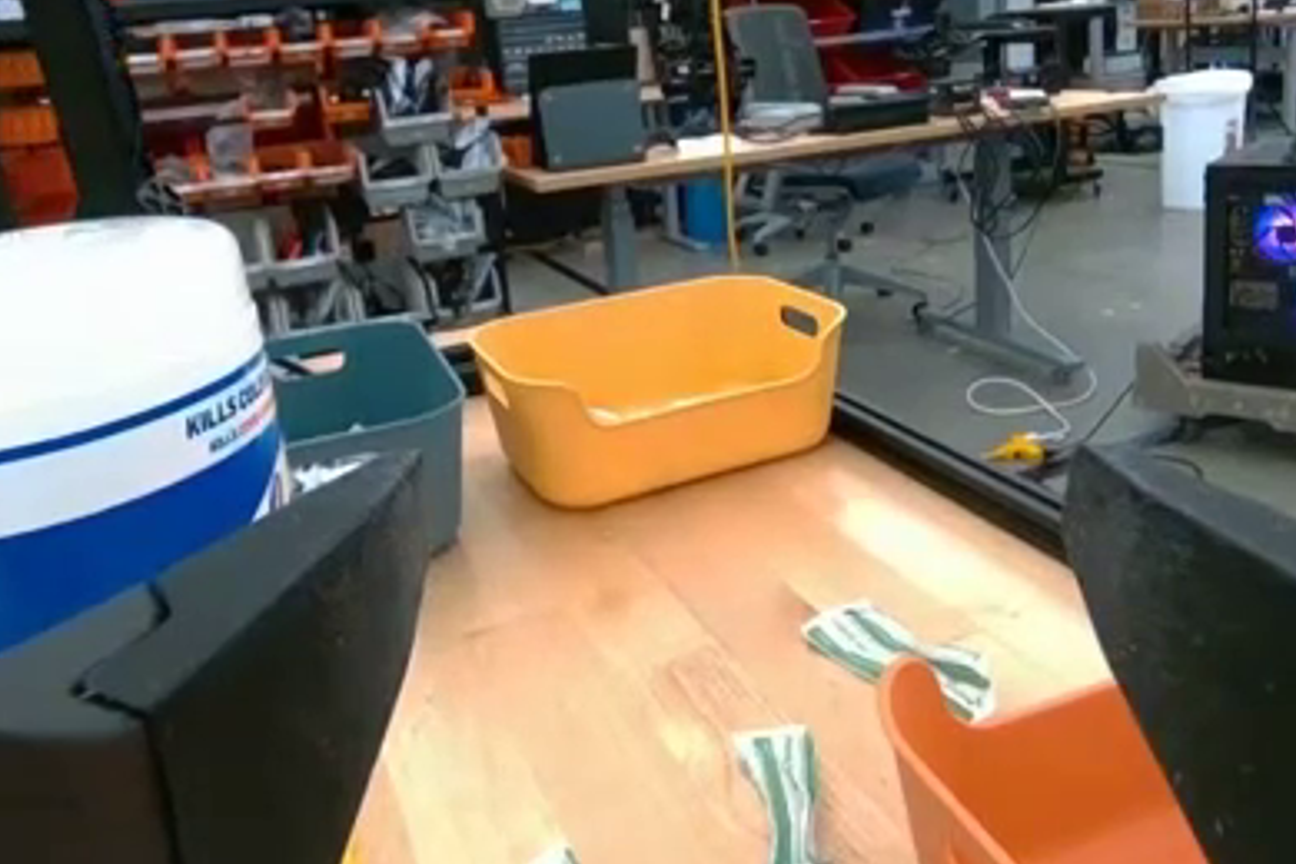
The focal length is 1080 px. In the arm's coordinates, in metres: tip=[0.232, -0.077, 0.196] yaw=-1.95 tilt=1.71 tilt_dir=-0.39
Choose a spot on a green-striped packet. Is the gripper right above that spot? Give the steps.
Green-striped packet: pixel (852, 633)
Spot straight below the gripper: below the picture
Error right in the picture ≈ 0.056 m
Error up in the picture ≈ 0.297 m
Picture right, in the arm's axes = (cos(yaw), sin(yaw)) = (cos(-1.95), sin(-1.95)) = (-0.370, -0.929)
Picture up, in the arm's axes = (-sin(yaw), cos(yaw)) = (0.929, -0.370)
Move = error right × picture right + error up × picture up = 0.056 × (-0.370, -0.929) + 0.297 × (0.929, -0.370) = (0.255, -0.162) m
New position = tip + move = (0.232, -0.077) + (0.255, -0.162) = (0.487, -0.239) m
Length of the move = √(0.255² + (-0.162)²) = 0.302 m
Lined up (within 0.02 m)? 0.302 ≥ 0.02, so no
